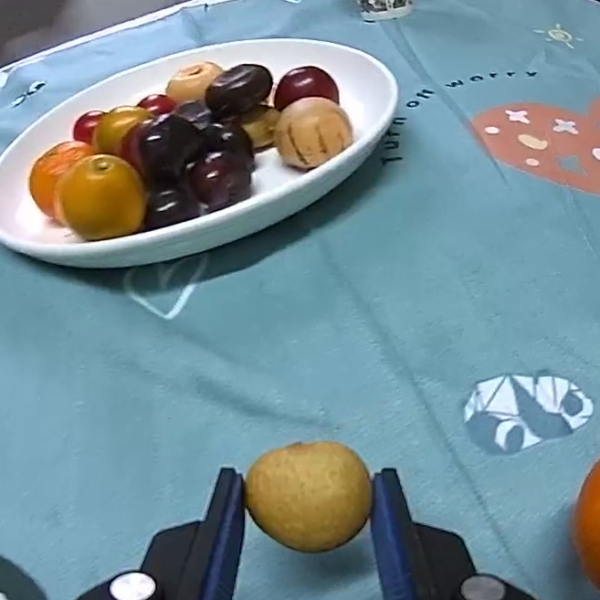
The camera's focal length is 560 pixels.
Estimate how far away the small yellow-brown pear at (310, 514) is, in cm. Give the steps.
True size: about 2.4 cm
Opposite edges: (303, 443), (314, 554)
Size in the image = sqrt((314 - 303)^2 + (554 - 443)^2) = 112 px
Depth = focal length * true size / size in the image = 560 * 2.4 / 112 = 12.0 cm
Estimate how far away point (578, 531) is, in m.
0.12
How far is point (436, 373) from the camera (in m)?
0.20
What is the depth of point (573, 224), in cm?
24.4
